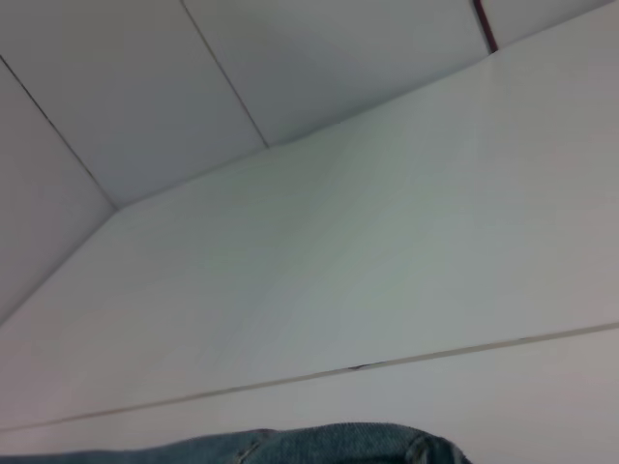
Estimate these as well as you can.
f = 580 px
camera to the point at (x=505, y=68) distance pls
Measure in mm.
790 mm.
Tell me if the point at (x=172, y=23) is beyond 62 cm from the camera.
Yes.
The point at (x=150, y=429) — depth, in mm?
473 mm.
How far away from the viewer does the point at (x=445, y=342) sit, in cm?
38.6 cm.
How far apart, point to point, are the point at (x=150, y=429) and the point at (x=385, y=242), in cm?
25.7 cm.
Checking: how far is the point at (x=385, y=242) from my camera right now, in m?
0.543 m.
